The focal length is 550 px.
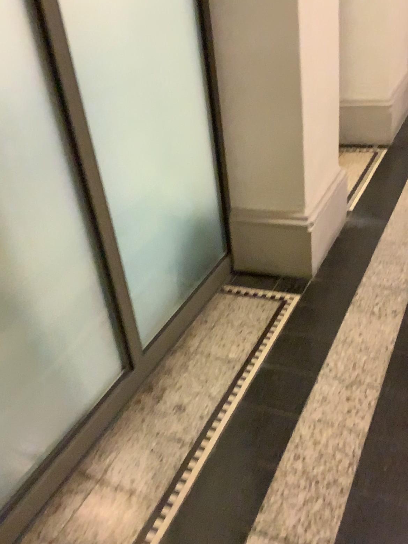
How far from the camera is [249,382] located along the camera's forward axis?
1873 mm

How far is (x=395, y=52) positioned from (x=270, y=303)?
2394mm

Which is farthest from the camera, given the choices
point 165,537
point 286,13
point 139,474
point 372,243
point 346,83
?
point 346,83

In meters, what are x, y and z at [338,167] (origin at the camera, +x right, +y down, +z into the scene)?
(0.76, -0.59, 3.10)

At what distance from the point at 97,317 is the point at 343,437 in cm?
82

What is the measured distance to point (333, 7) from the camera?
2176 mm

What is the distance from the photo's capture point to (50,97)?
4.58 ft

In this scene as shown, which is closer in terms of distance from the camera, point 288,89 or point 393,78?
point 288,89

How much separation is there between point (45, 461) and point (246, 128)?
1.41m

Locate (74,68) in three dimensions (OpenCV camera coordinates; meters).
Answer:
(-0.33, -0.52, 1.44)

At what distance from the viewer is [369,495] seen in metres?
1.43

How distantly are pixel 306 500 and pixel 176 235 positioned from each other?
105 cm

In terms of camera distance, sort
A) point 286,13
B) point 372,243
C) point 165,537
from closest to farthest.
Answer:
point 165,537 < point 286,13 < point 372,243

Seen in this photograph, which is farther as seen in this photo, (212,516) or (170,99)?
(170,99)

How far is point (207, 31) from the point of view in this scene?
204 centimetres

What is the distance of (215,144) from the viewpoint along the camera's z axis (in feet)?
7.41

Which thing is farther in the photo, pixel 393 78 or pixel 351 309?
pixel 393 78

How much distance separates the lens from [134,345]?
6.06 feet

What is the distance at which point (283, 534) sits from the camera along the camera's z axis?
136 centimetres

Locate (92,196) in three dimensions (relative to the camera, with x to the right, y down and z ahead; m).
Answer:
(-0.32, -0.21, 1.57)

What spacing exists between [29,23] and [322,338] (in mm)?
1385

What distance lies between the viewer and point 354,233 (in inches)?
107

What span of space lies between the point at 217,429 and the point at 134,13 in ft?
4.22
